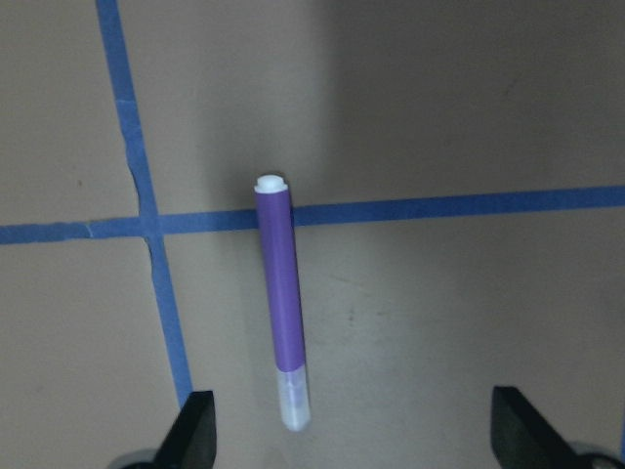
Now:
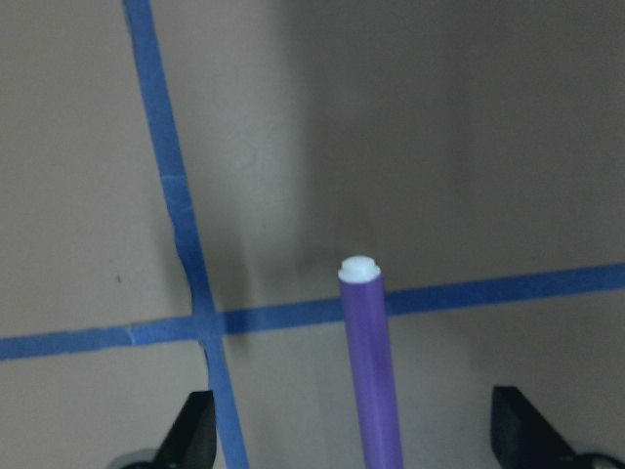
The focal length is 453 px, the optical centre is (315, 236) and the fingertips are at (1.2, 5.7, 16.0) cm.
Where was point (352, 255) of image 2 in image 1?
[266, 174]
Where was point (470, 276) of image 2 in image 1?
[360, 197]
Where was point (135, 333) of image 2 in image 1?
[92, 228]
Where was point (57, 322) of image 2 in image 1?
[29, 216]
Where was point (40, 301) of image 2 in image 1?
[15, 198]
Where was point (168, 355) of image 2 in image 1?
[119, 247]
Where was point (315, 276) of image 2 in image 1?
[239, 190]
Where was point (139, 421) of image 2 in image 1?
[95, 301]
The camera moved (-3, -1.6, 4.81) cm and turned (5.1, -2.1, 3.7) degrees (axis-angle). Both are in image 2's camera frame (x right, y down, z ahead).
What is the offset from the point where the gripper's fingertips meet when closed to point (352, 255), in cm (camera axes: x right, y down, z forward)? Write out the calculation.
Same point in image 1: (266, 174)
Lens distortion: small
Corrected for the turn = (266, 174) rotated by (-5.1, 2.1, -3.7) degrees = (280, 218)
Disparity in x = 280 − 352 = -72 px
Pixels from centre = 280 − 315 = -35 px
Depth = (focal length × move right − pixels from centre × move ahead) ÷ disparity = (453 × (-3) − (-35) × 4.81) ÷ (-72) = (-1359 − (-168.35)) ÷ (-72) = -1190.65 ÷ (-72) = 16.5 cm
Right of the camera = (x − centre x) × depth ÷ focal length = (352 − 315) × 16.5 ÷ 453 = 1.3 cm
Down from the camera = (y − centre y) × depth ÷ focal length = (255 − 236) × 16.5 ÷ 453 = 0.7 cm
Offset = (right, down, depth) − fingertips = (1.3, 0.7, 16.5) − (1.2, 5.7, 16.0) = (0.1, -5.0, 0.5) cm
Would the fingertips close on that exact spot? no
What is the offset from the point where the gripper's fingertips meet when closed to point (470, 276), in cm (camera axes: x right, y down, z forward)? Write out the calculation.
Same point in image 1: (360, 197)
Lens distortion: small
Corrected for the turn = (360, 197) rotated by (-5.1, 2.1, -3.7) degrees = (375, 234)
Disparity in x = 375 − 470 = -95 px
Pixels from centre = 375 − 315 = 60 px
Depth = (focal length × move right − pixels from centre × move ahead) ÷ disparity = (453 × (-3) − 60 × 4.81) ÷ (-95) = (-1359 − 288.6) ÷ (-95) = -1647.6 ÷ (-95) = 17.3 cm
Right of the camera = (x − centre x) × depth ÷ focal length = (470 − 315) × 17.3 ÷ 453 = 5.9 cm
Down from the camera = (y − centre y) × depth ÷ focal length = (276 − 236) × 17.3 ÷ 453 = 1.5 cm
Offset = (right, down, depth) − fingertips = (5.9, 1.5, 17.3) − (1.2, 5.7, 16.0) = (4.7, -4.2, 1.3) cm
Would the fingertips close on that exact spot? no
